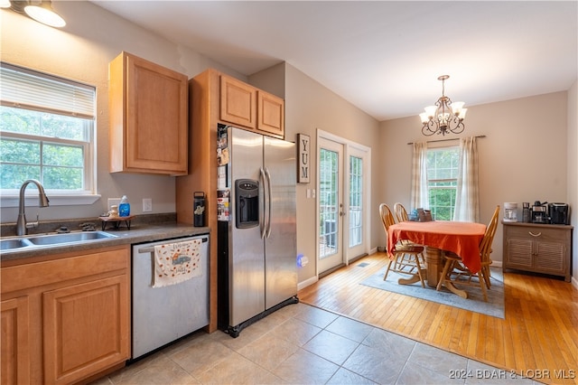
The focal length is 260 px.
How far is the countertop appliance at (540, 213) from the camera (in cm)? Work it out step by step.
Opposite edges: (539, 200), (539, 223)
Physical size ~ 32.4 cm
Apparent size = 223 - 200 = 23 px
Distance from the camera = focal length * physical size / apparent size = 260 * 32.4 / 23 = 366.3 cm
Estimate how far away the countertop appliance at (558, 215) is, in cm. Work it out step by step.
Opposite edges: (558, 202), (558, 224)
Physical size ~ 30.2 cm
Apparent size = 224 - 202 = 22 px
Distance from the camera = focal length * physical size / apparent size = 260 * 30.2 / 22 = 356.9 cm
